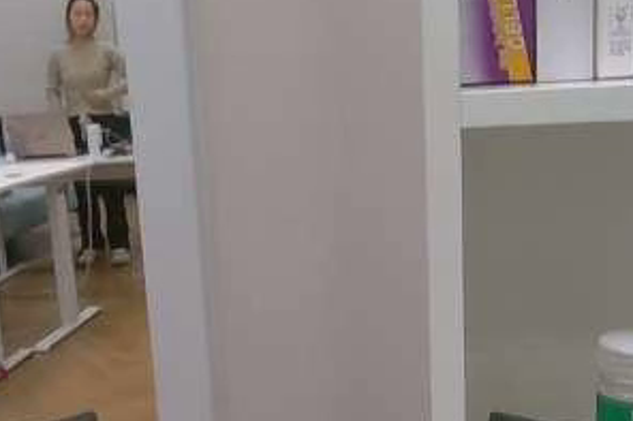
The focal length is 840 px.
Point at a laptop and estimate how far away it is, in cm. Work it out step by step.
Pixel: (31, 133)
Edge pixels: (5, 137), (72, 134)
Size in pixels = sqrt((72 - 5)^2 + (137 - 134)^2) = 67 px
Real size: about 34.3 cm
Depth = focal length * real size / size in pixels = 840 * 34.3 / 67 = 430.0 cm
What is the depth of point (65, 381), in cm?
306.5
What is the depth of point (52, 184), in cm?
368.6
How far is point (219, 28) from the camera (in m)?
0.685
